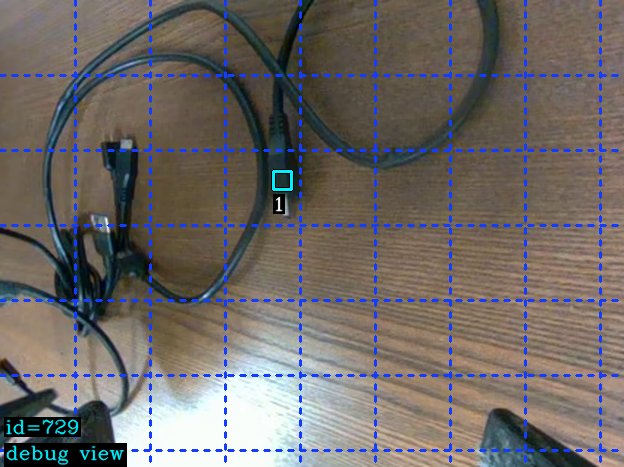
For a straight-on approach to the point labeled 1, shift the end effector 0.4 in left and 0.4 in up.
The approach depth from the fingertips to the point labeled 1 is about 6.5 in.
